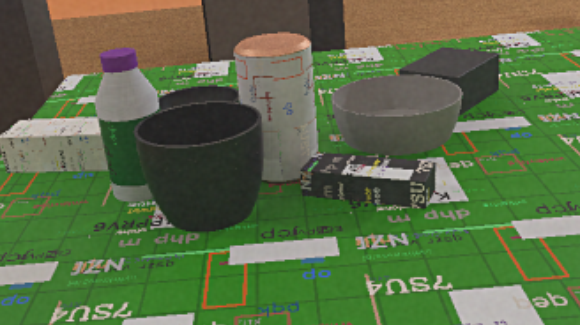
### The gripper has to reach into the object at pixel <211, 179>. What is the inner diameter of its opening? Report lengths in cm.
9.6

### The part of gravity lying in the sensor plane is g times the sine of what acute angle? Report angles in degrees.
66

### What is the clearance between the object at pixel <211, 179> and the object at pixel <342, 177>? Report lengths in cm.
3.2

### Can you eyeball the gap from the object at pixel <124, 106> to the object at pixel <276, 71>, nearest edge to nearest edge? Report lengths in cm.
7.1

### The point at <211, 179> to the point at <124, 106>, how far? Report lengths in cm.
11.4

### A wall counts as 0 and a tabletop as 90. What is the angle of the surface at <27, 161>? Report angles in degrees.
0

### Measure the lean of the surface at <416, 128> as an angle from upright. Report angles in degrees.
9

